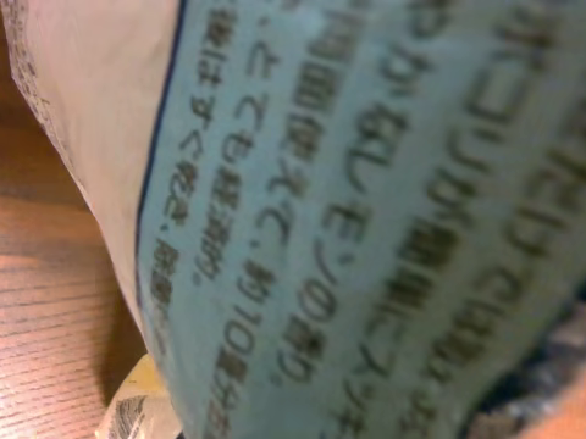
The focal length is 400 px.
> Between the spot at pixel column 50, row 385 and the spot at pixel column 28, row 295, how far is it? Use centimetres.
Around 3.9 centimetres
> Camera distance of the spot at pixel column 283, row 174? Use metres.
Around 0.052 metres
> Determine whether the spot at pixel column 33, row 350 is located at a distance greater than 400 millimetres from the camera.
Nope
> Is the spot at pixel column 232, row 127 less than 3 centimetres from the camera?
Nope
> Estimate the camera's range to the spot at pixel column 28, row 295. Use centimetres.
Around 14.2 centimetres
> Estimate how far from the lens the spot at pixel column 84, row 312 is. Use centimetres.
Around 15.7 centimetres
